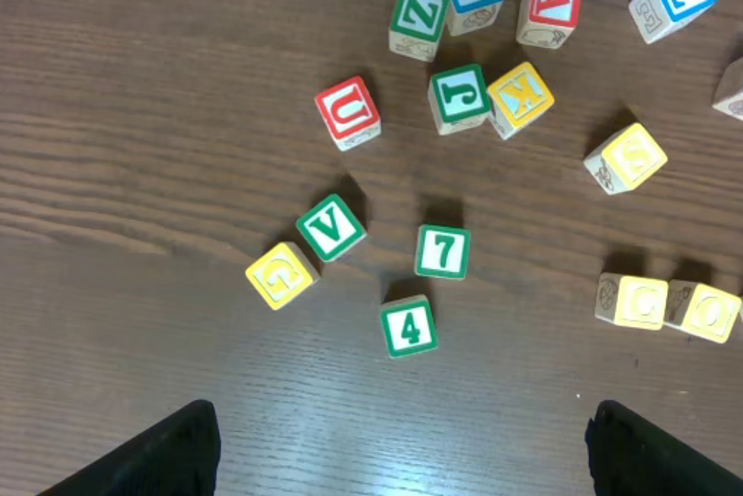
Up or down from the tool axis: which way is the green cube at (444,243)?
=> down
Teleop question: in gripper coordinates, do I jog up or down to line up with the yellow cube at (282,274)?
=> down
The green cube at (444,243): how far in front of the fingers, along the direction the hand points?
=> 0.186 meters
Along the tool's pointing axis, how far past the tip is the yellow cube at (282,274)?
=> 0.177 meters
